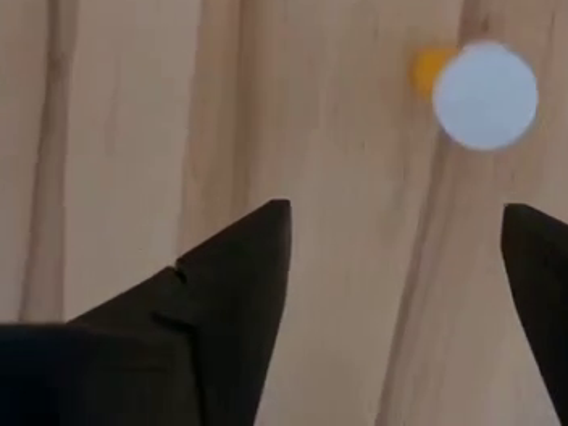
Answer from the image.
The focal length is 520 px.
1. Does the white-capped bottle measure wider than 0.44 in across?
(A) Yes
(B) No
(A) Yes
